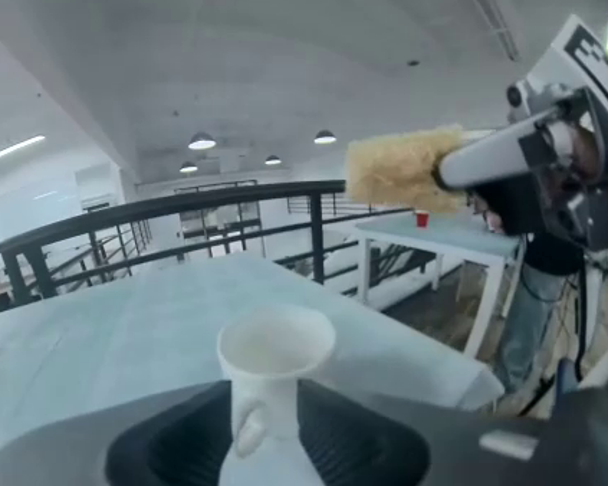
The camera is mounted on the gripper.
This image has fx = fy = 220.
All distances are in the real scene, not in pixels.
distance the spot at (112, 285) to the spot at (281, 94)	5052 millimetres
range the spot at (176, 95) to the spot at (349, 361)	4832 millimetres
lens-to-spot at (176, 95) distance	3283 millimetres
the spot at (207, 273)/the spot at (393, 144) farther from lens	the spot at (207, 273)
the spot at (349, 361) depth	247 millimetres
